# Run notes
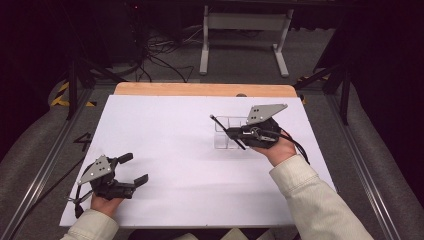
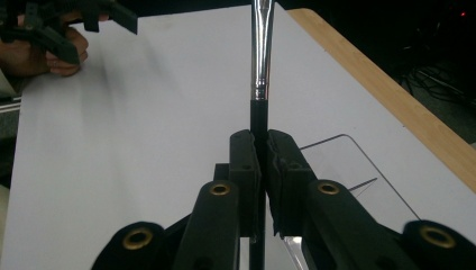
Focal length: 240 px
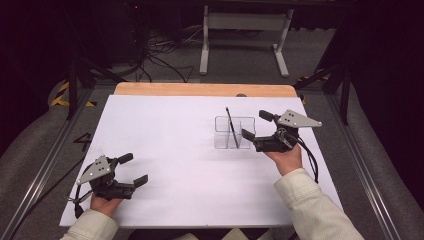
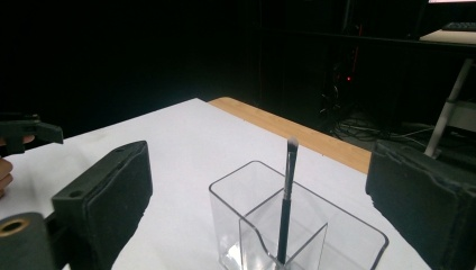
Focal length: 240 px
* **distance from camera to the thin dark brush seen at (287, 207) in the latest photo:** 20.5 centimeters
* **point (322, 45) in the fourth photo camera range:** 145.1 centimeters
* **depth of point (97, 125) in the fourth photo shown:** 84.3 centimeters
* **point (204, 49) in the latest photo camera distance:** 104.1 centimeters
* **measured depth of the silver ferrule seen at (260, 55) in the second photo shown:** 8.5 centimeters
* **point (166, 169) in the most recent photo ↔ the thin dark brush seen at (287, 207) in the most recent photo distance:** 25.4 centimeters
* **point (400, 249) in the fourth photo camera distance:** 26.3 centimeters
